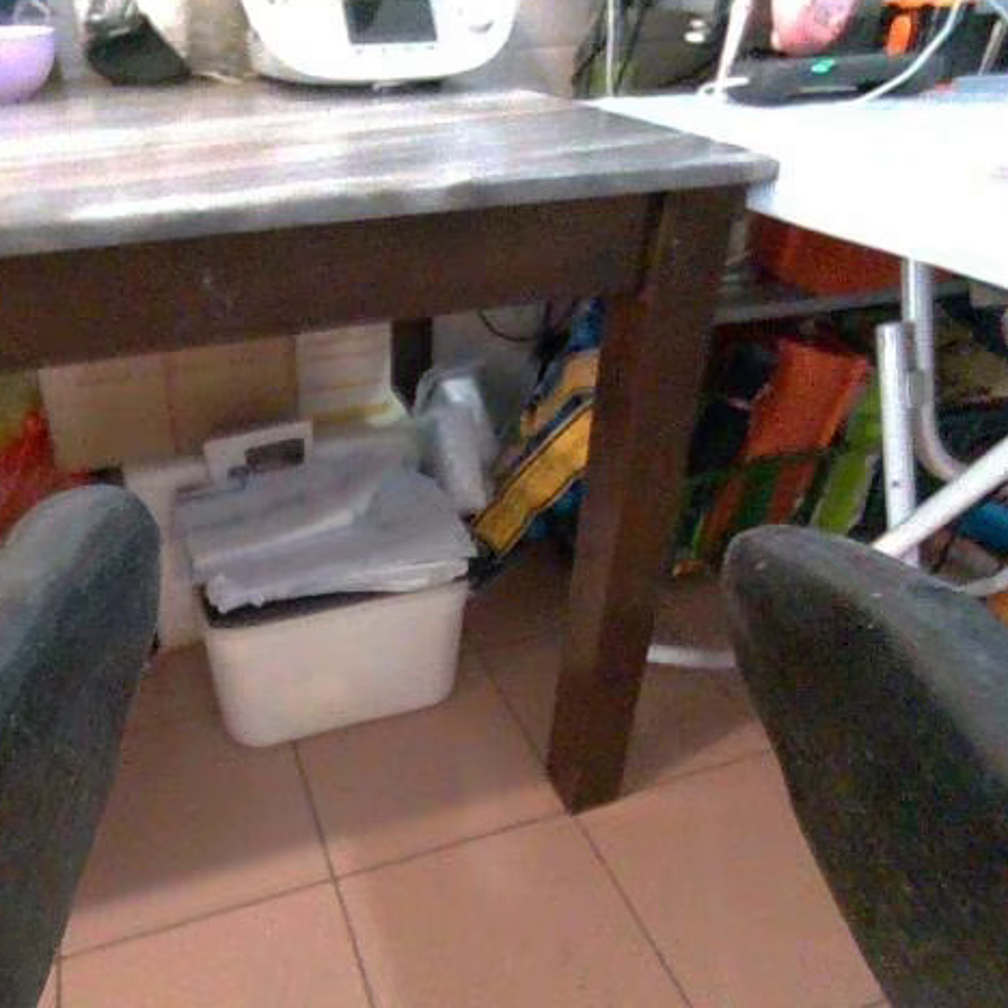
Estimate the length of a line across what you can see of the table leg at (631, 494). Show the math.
Real size ≈ 7.8 cm
Endpoints: (587, 485), (678, 504)
Size in the image = √((678 − 587)² + (504 − 485)²) = 93 px
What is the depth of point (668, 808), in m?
0.973
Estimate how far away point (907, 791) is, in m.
0.070
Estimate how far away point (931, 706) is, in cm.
6.8
